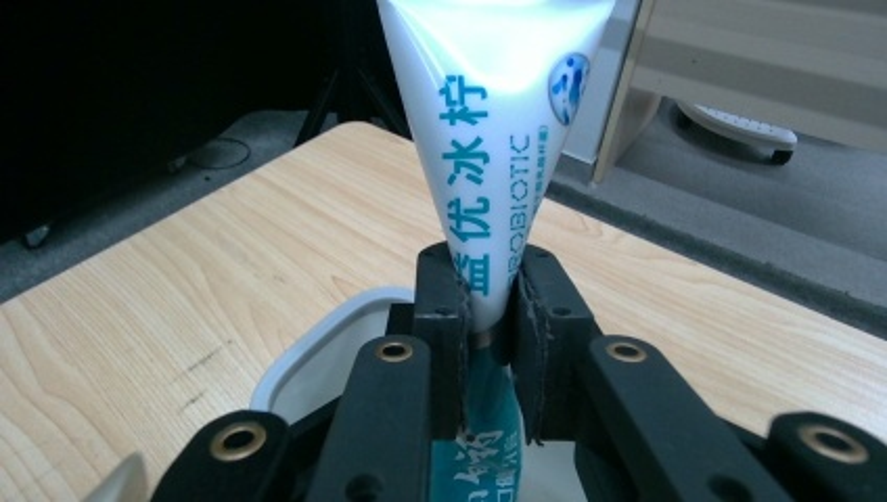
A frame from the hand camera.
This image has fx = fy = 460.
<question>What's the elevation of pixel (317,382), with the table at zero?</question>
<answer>Approx. 91 millimetres</answer>
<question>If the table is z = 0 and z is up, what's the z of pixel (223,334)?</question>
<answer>Approx. 0 millimetres</answer>
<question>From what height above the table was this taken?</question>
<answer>Approx. 248 millimetres</answer>
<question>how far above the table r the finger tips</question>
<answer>Approx. 165 millimetres</answer>
